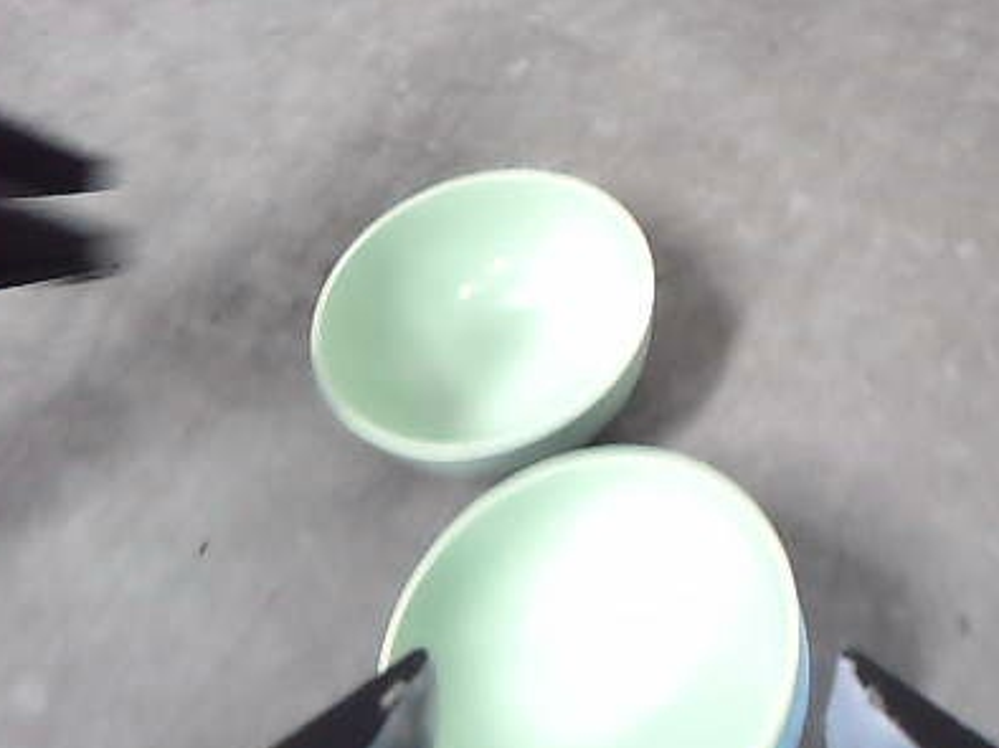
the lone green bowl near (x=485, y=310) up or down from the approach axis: down
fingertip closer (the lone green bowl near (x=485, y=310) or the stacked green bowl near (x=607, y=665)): stacked green bowl
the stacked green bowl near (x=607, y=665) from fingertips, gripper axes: 0.4 inches to the left, then 5.3 inches down, then 8.8 inches forward
